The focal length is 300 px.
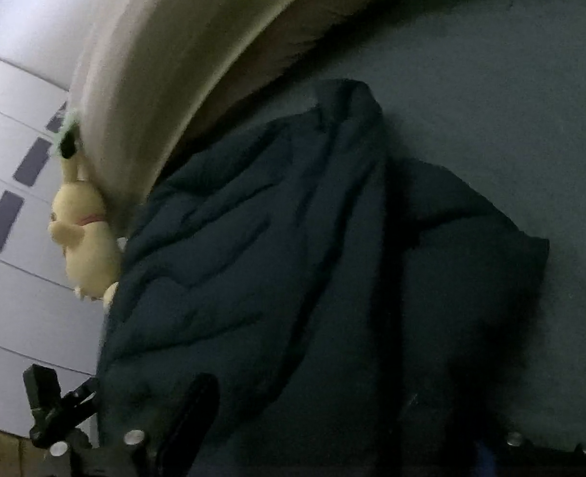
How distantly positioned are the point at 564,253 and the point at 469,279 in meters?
0.05

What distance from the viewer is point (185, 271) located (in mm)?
191

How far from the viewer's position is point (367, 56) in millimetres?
285

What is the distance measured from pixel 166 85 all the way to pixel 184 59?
0.06m

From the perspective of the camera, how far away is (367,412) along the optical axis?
3.43 inches

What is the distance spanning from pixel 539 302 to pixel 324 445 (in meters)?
0.10

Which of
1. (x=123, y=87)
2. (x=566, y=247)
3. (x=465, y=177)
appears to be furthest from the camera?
(x=123, y=87)

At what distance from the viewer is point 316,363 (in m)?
0.11

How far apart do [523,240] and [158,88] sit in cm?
47.0

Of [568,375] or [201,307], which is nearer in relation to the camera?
[568,375]

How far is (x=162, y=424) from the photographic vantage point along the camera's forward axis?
0.229 ft

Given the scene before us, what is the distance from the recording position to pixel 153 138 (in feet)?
1.51

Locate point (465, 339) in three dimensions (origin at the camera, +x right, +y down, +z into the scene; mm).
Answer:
(60, 33, 86)

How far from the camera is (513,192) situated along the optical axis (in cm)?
11.7

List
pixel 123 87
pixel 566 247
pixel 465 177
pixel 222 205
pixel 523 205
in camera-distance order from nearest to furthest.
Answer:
pixel 566 247 < pixel 523 205 < pixel 465 177 < pixel 222 205 < pixel 123 87

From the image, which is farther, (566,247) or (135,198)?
(135,198)

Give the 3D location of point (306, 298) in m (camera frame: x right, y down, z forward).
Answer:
(0.006, 0.028, 0.134)

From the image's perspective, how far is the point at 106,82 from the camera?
1.237 ft

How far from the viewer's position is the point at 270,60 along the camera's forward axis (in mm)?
380

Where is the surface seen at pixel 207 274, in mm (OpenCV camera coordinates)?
(-53, 21, 179)

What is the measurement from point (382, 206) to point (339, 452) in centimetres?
10.2

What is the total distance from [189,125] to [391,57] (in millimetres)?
333

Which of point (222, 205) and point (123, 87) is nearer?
point (222, 205)
